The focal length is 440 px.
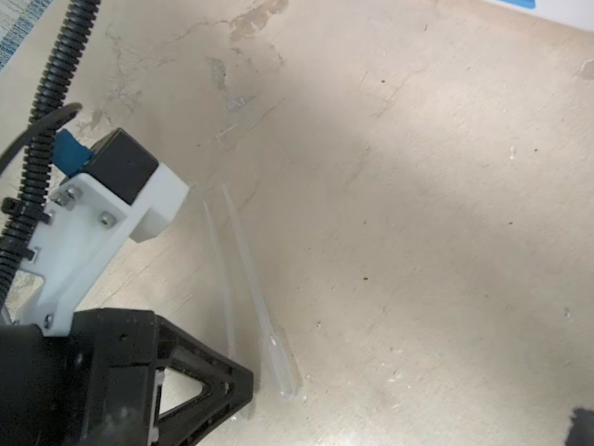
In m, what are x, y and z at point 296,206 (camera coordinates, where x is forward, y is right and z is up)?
(0.281, 0.002, 0.011)

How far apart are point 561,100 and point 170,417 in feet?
0.80

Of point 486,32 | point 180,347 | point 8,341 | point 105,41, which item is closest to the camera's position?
point 8,341

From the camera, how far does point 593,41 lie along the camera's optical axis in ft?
0.68

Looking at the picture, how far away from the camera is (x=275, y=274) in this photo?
276 millimetres

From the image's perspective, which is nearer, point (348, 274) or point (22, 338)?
point (22, 338)

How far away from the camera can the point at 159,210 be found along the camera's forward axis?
0.23 metres

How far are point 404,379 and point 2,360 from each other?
0.17 metres

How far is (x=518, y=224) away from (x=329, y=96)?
147 mm

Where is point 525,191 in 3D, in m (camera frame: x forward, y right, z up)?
(0.209, 0.117, 0.015)

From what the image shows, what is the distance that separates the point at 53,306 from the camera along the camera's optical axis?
20.0cm

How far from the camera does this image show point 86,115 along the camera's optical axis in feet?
1.43

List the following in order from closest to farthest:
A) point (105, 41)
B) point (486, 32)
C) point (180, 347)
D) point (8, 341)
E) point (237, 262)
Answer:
point (8, 341)
point (180, 347)
point (486, 32)
point (237, 262)
point (105, 41)

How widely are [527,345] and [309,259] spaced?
0.415 feet

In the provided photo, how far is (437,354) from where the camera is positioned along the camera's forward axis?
0.699 ft

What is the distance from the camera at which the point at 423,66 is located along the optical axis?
0.850 feet

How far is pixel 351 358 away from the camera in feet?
0.78

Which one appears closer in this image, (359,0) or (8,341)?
(8,341)

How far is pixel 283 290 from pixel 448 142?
127 millimetres

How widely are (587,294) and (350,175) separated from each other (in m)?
0.14

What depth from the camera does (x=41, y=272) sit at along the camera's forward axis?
8.11 inches

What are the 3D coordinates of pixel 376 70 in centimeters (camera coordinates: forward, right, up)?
(27.6, 5.3, 9.4)

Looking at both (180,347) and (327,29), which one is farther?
(327,29)
